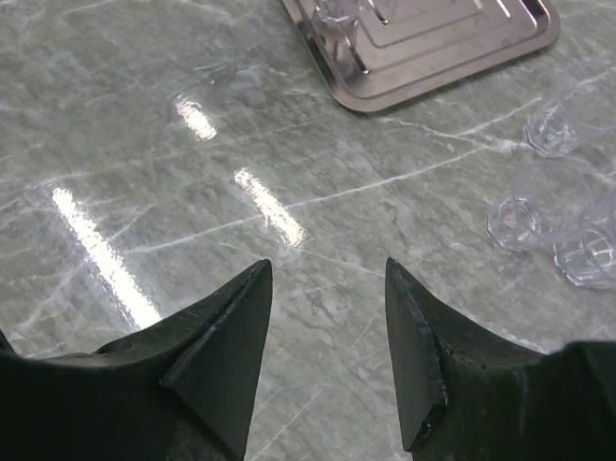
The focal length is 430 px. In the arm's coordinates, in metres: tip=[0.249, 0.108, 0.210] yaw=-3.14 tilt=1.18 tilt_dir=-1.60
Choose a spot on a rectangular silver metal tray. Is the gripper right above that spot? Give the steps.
Rectangular silver metal tray: pixel (437, 23)
Where the gripper would land: (319, 317)
Error right in the image ≈ 0.114 m
Error up in the image ≈ 0.296 m
Image right, in the arm's axes = (cos(yaw), sin(yaw)) = (cos(-3.14), sin(-3.14)) = (-1.000, -0.002)
Image up, in the arm's axes = (-sin(yaw), cos(yaw)) = (0.002, -1.000)
Move = error right × image right + error up × image up = 0.114 × (-1.000, -0.002) + 0.296 × (0.002, -1.000) = (-0.113, -0.296) m
Target = tip + move = (0.249, 0.108) + (-0.113, -0.296) = (0.136, -0.188) m
Length of the move = √((-0.113)² + (-0.296)²) = 0.317 m
Lined up (within 0.02 m)? 0.317 ≥ 0.02, so no
